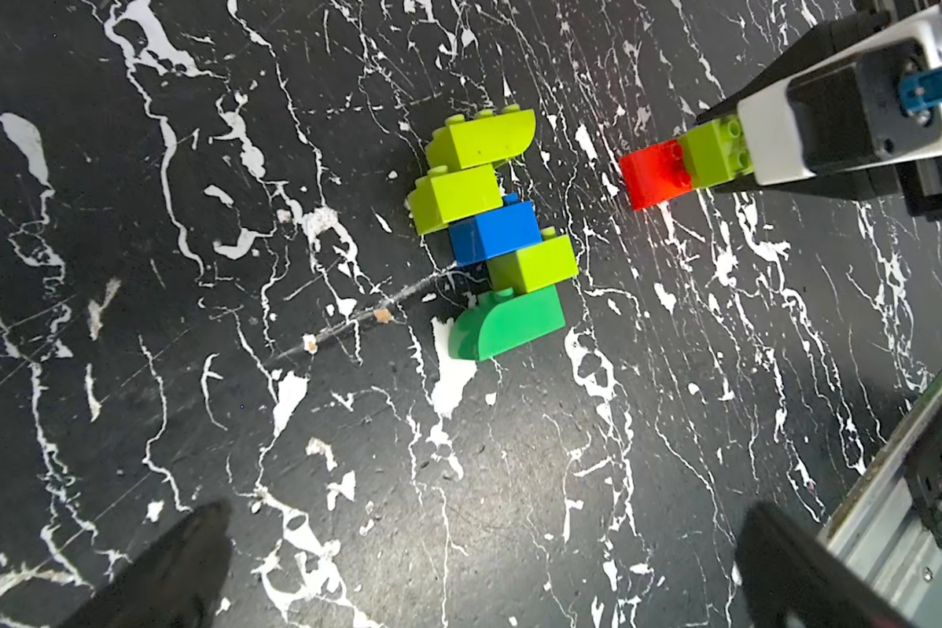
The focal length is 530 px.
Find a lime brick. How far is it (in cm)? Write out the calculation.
Position in the image: (544, 263)
Edge pixels: (490, 277), (572, 248)
Size in the image = √((572 - 490)² + (277 - 248)²) = 87 px
Actual size ≈ 4.1 cm
Distance = focal length × actual size / size in the image = 530 × 4.1 / 87 = 25.0 cm
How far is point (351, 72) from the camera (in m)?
0.246
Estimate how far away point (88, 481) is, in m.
0.181
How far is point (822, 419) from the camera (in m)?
0.367
